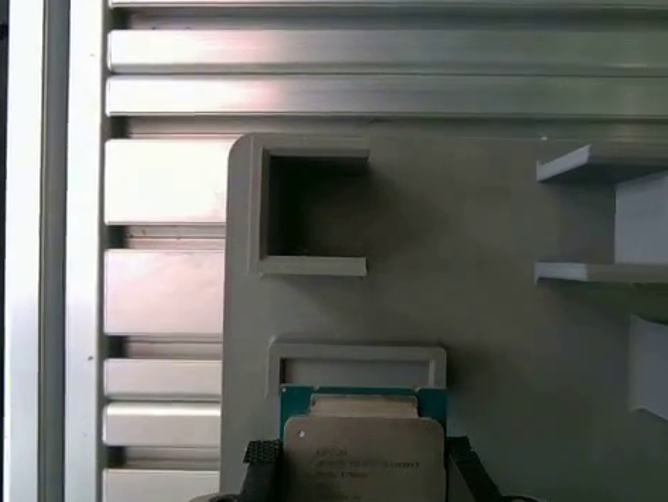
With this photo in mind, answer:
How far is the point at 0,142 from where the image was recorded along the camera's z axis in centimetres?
106.0

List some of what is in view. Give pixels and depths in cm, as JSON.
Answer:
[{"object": "cpu", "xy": [362, 492], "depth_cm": 14.6}]

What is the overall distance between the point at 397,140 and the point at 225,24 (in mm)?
77

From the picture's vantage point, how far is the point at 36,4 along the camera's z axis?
7.91 inches

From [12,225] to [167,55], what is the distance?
8.4 centimetres

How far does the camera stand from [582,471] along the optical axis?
0.19 metres

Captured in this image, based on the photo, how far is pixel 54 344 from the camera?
204 mm

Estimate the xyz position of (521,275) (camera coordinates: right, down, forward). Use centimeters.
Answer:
(6.5, 0.8, 19.4)

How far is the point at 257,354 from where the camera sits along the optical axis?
19.4cm

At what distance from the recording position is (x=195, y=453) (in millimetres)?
203

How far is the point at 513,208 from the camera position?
0.19 meters

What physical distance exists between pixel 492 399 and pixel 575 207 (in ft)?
0.24

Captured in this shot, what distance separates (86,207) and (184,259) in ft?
0.13

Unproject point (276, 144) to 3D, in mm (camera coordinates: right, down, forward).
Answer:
(-16, -30, 157)

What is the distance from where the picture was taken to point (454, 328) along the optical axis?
0.19m
